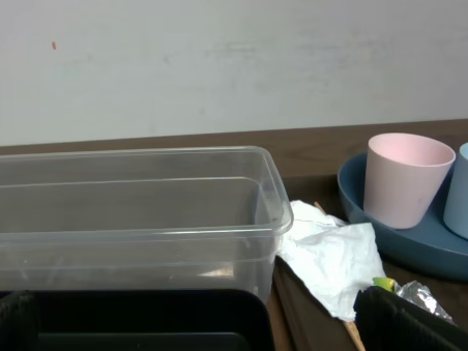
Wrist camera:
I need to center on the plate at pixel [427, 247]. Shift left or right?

Right

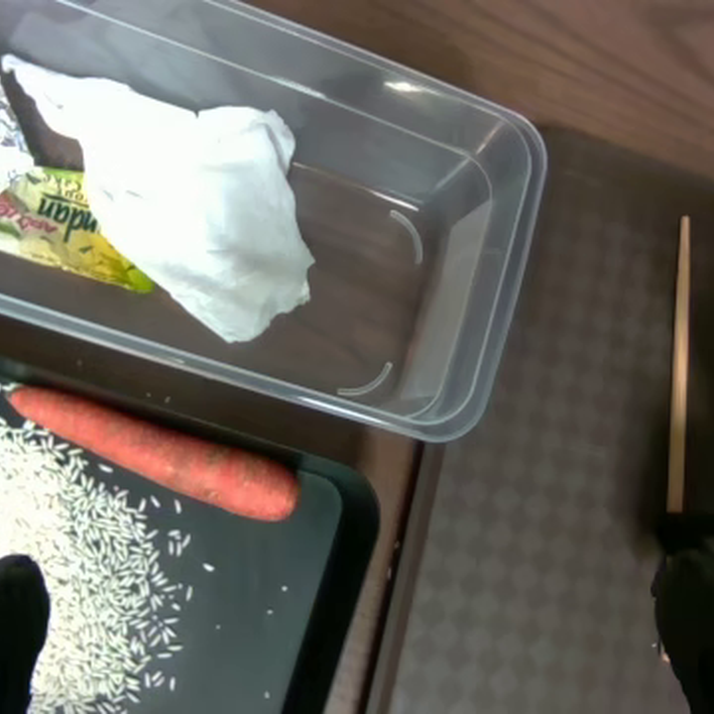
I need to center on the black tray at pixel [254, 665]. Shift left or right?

Left

